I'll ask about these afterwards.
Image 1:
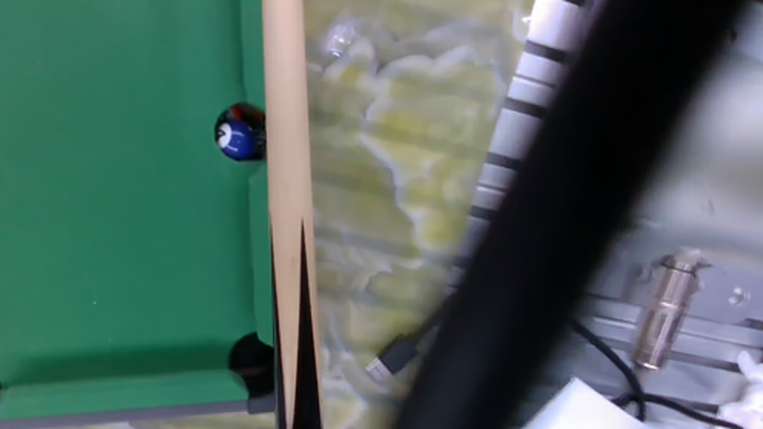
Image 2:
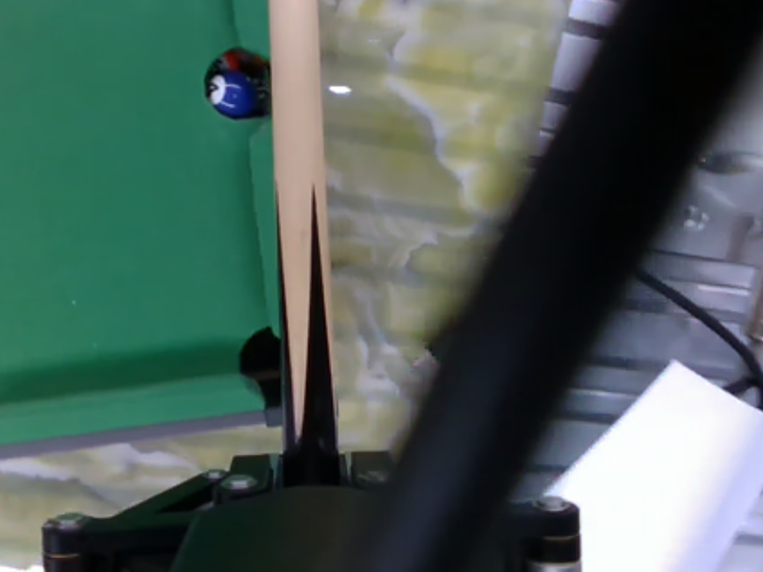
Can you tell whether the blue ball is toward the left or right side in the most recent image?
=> Left
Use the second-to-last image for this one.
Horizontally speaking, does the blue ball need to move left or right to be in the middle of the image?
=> Right
